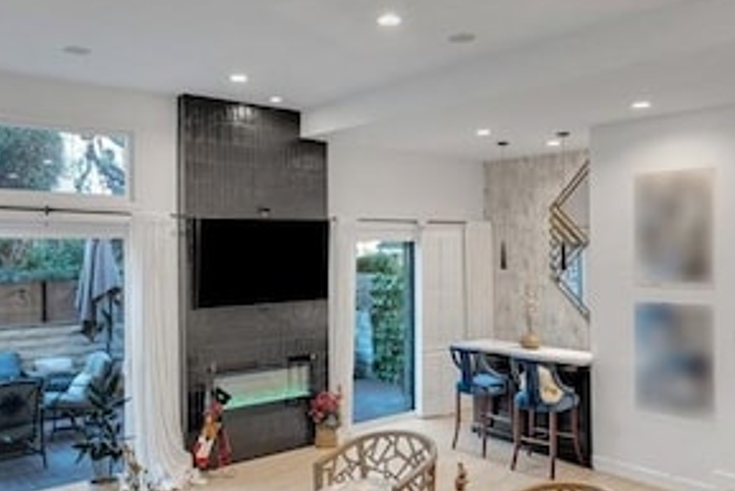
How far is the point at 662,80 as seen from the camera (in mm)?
4210

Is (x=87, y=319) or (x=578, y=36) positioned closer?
(x=578, y=36)

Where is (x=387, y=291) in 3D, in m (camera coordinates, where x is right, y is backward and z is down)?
(0.20, -7.50, 0.49)

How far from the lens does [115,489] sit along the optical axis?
15.9ft

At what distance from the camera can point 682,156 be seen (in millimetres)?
5315

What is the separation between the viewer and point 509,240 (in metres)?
7.84

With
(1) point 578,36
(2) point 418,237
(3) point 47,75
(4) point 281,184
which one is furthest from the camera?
(2) point 418,237

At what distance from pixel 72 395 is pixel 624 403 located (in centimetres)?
432

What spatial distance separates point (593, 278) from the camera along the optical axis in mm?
5835

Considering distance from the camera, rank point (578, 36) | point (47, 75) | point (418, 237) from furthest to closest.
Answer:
point (418, 237) → point (47, 75) → point (578, 36)

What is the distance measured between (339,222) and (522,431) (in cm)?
248

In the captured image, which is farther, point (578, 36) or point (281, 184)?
point (281, 184)

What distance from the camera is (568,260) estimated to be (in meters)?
7.18

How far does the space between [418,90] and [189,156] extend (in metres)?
1.93

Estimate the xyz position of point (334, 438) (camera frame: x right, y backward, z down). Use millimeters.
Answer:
(-307, -6338, 1737)

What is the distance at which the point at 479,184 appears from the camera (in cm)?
805

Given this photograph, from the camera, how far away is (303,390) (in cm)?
635

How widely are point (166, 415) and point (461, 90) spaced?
328 cm

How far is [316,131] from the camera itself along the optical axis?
6.08 m

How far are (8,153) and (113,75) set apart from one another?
91 cm

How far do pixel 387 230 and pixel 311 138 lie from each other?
54.0 inches

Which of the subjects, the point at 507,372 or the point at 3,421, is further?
the point at 507,372

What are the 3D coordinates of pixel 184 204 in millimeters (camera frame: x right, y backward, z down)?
(-1479, -5604, -326)
